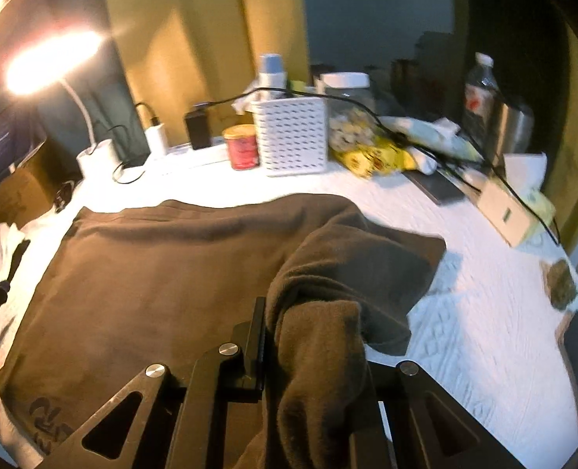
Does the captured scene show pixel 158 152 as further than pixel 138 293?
Yes

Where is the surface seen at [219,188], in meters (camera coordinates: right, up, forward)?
(-0.100, 0.067, 0.337)

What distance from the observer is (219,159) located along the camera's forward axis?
1.305 ft

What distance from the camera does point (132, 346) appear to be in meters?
0.156

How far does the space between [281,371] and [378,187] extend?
28.7cm

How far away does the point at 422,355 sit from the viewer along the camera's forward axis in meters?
0.149

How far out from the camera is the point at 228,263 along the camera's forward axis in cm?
21.8

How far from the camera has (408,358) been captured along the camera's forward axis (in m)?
0.149

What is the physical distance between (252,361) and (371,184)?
297 millimetres

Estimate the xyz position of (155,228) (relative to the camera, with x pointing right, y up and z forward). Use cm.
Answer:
(-15.0, 0.7, 24.1)

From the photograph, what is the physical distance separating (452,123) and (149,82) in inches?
20.10

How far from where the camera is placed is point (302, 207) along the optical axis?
0.252m

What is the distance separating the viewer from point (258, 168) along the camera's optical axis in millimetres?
372

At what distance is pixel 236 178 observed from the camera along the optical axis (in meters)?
0.355

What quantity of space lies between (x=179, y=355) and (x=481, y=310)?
0.266 metres

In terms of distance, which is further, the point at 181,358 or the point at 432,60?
the point at 432,60

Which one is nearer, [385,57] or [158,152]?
[158,152]

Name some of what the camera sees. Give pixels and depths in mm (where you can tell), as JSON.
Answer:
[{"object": "cloth", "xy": [157, 281], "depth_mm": 204}, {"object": "tissue box", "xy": [512, 211]}, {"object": "red can", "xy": [241, 147], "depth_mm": 345}, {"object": "white basket", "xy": [292, 135], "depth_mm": 306}]
